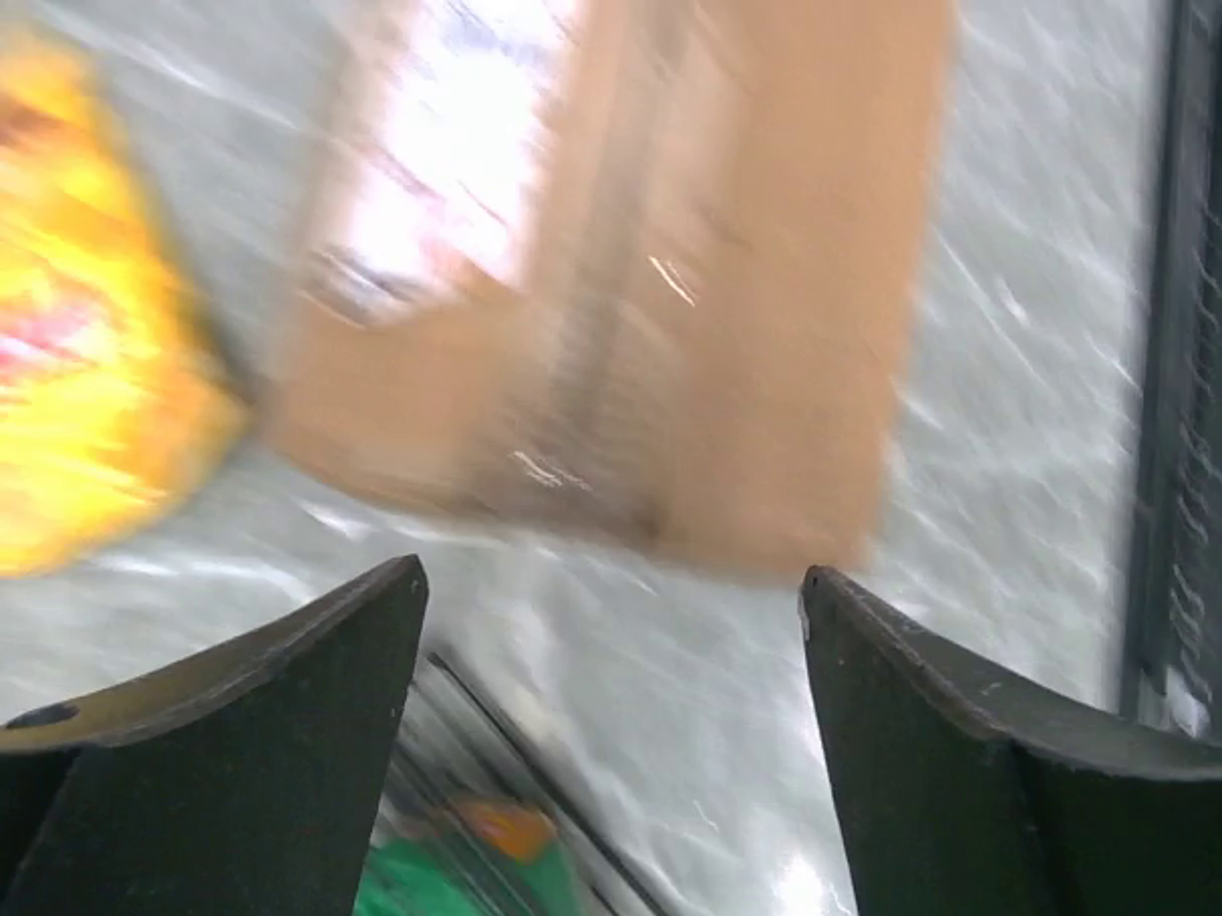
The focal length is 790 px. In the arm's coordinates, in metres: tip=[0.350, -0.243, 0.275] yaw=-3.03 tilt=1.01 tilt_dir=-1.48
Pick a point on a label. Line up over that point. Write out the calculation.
Label: at (449, 149)
Where the gripper would land: (618, 586)
Offset right in the image ≈ -0.097 m
Offset up in the image ≈ 0.241 m
Image right, in the arm's axes = (cos(yaw), sin(yaw)) = (cos(-3.03), sin(-3.03)) = (-0.994, -0.111)
Image up, in the arm's axes = (-sin(yaw), cos(yaw)) = (0.111, -0.994)
Move = offset right × image right + offset up × image up = -0.097 × (-0.994, -0.111) + 0.241 × (0.111, -0.994) = (0.123, -0.229) m
Target = tip + move = (0.350, -0.243) + (0.123, -0.229) = (0.473, -0.472) m
Distance to move = √(0.123² + (-0.229)²) = 0.260 m
Lined up before the move (within 0.02 m)? 0.260 ≥ 0.02, so no
